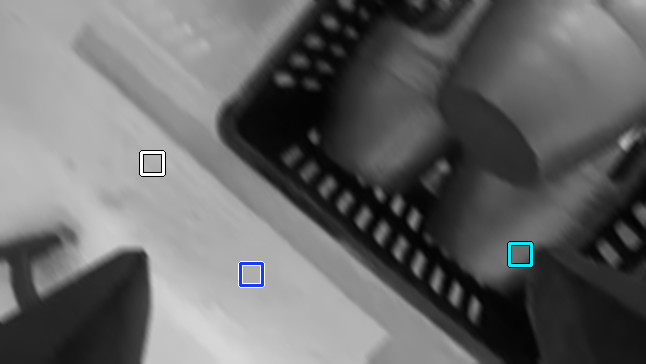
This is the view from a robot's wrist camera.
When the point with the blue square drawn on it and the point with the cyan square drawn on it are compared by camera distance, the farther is the point with the blue square drawn on it.
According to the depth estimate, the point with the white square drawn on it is ten inches from the camera.
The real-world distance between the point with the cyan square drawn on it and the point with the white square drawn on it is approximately five inches.
